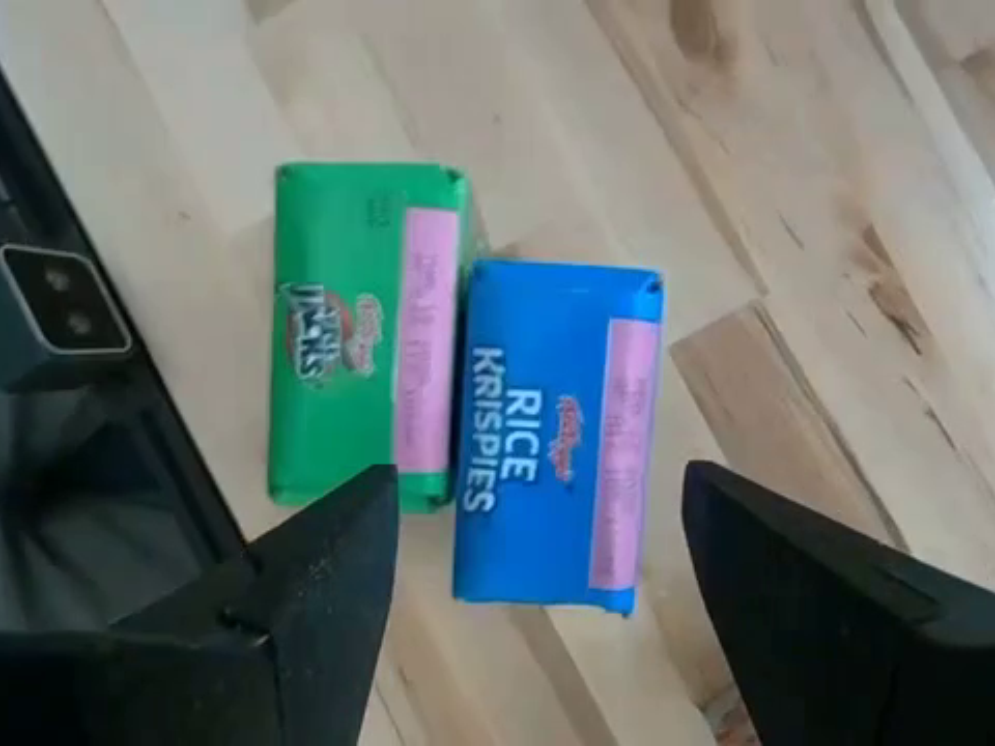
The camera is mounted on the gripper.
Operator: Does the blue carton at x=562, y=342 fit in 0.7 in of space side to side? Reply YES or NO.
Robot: NO
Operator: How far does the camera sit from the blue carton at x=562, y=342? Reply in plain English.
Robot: I'd say 5.4 in.
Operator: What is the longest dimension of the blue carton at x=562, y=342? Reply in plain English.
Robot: Around 2.7 in long.
